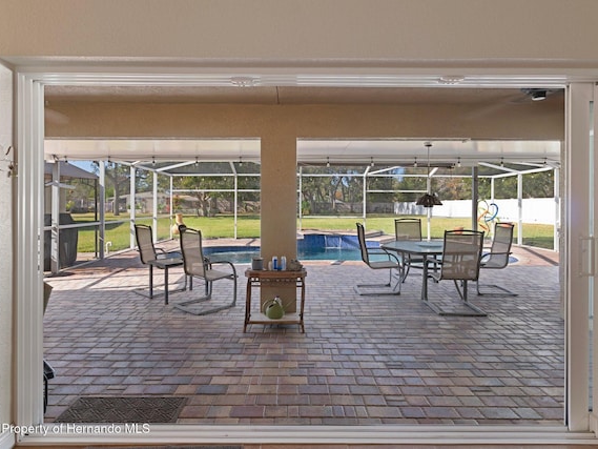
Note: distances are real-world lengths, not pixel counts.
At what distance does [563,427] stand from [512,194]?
11.5m

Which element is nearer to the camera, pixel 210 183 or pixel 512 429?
pixel 512 429

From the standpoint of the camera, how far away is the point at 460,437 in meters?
2.24

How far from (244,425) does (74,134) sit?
356 centimetres

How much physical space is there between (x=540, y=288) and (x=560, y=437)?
188 inches

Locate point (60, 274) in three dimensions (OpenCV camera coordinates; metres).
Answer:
(-4.23, 0.89, 7.61)

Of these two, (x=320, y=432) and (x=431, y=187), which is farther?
(x=431, y=187)

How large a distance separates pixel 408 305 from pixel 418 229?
6.78 ft

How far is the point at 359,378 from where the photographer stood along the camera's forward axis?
308 centimetres

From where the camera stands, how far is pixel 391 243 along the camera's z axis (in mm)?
6152

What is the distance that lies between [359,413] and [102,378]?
1847mm

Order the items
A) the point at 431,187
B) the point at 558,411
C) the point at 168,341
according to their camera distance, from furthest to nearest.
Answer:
the point at 431,187 → the point at 168,341 → the point at 558,411

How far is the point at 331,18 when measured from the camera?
6.72ft

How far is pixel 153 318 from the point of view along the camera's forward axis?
4740mm

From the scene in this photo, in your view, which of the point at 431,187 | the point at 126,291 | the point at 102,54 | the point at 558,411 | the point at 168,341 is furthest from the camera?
the point at 431,187

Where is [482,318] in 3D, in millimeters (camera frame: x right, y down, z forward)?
(2036, 1036, 4795)

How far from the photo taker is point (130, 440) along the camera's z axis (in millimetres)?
2211

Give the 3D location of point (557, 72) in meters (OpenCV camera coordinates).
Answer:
(1.28, -0.75, 2.15)

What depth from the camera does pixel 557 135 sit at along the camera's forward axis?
15.3 ft

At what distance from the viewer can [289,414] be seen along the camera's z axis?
2.51m

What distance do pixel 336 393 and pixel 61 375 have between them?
6.53ft

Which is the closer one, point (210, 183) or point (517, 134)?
point (517, 134)

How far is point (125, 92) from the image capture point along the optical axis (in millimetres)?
3938
